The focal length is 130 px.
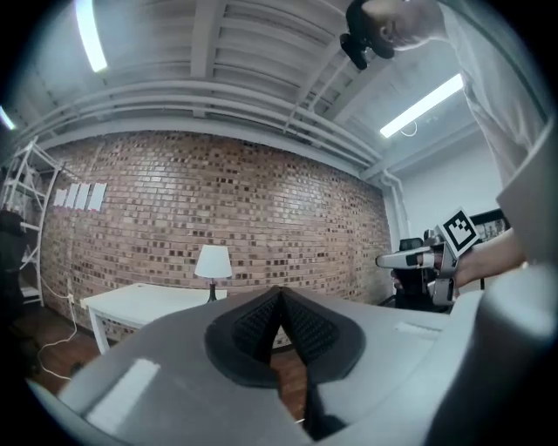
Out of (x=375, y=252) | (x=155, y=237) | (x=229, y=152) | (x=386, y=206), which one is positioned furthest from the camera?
(x=386, y=206)

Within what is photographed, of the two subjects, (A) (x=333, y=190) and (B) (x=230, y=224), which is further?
(A) (x=333, y=190)

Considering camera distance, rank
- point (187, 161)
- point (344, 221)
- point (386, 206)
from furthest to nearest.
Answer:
1. point (386, 206)
2. point (344, 221)
3. point (187, 161)

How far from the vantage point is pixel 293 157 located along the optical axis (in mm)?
1667

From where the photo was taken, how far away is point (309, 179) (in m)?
1.68

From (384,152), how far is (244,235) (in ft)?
10.32

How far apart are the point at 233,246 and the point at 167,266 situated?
0.60m

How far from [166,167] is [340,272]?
2.30 m

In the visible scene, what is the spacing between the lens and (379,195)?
2449mm

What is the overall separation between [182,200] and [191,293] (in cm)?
80.1

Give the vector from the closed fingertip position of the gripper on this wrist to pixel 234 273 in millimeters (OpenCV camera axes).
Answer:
(-391, 408, 974)

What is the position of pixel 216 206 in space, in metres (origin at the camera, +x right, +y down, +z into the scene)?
(-0.574, -0.137, 1.154)

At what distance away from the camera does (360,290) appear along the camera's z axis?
161.4 centimetres

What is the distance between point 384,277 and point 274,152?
2795 mm

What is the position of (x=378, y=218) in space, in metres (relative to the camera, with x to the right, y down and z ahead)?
(1.949, -0.067, 2.206)

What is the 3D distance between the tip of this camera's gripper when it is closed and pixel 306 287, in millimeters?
1398

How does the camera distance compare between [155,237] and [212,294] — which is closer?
[212,294]

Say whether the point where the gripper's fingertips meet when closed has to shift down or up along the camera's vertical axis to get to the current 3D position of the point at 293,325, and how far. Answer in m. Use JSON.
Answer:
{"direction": "down", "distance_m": 0.024}

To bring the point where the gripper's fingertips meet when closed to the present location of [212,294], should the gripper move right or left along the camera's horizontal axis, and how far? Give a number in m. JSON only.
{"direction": "left", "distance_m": 0.390}

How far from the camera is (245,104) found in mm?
1097

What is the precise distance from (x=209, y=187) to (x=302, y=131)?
5.515 ft

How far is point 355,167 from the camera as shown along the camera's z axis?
2.25 meters

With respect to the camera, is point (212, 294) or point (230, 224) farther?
point (230, 224)

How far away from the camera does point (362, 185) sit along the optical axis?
2.21 meters

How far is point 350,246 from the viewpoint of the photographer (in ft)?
5.60

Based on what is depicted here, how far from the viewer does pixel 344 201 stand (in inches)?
73.32

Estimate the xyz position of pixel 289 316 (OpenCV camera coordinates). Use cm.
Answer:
(0.8, 7.5, 9.1)
